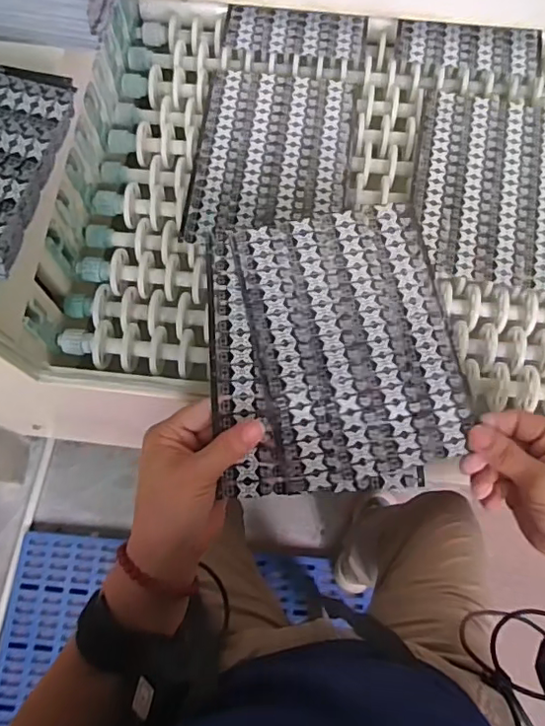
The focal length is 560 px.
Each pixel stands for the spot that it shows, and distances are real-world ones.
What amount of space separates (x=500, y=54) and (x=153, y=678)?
2.038ft

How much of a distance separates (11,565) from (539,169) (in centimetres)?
129.8

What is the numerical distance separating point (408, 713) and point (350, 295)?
0.898 ft

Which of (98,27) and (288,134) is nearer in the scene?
(98,27)

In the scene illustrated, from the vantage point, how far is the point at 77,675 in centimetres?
37.9

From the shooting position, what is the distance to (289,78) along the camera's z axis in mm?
551

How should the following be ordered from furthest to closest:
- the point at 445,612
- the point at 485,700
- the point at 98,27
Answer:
the point at 445,612 > the point at 485,700 > the point at 98,27

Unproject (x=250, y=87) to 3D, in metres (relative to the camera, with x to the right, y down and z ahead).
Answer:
(-0.022, -0.269, 0.547)

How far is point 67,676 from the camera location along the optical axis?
1.252ft

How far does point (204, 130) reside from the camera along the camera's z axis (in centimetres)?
52.8

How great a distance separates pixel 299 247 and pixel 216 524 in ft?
0.685

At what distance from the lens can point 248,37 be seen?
1.870 feet

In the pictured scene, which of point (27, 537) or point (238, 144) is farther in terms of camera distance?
point (27, 537)

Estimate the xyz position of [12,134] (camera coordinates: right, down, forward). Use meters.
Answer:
(-0.173, -0.152, 0.374)

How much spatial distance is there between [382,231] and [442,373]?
0.117m

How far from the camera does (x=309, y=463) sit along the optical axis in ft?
1.256

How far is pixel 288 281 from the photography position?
413 mm

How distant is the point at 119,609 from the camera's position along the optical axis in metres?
0.375

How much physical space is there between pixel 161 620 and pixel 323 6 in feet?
1.910

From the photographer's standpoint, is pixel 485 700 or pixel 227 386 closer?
pixel 227 386

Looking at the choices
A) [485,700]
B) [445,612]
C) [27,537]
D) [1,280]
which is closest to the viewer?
[1,280]

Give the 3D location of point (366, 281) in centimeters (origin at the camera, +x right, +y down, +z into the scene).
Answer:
(7.0, -6.0, 41.5)

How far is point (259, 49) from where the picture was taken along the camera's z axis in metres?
0.569
